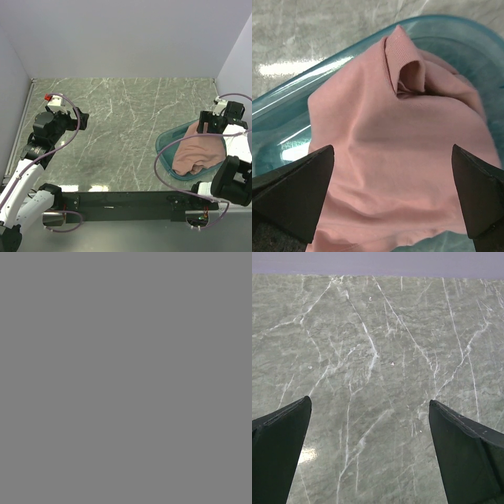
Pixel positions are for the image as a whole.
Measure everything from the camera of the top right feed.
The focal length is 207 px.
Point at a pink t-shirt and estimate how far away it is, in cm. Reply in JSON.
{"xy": [395, 152], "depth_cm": 19.2}
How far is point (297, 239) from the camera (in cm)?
9.7
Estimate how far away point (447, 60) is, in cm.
22.7
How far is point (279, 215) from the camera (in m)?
0.082
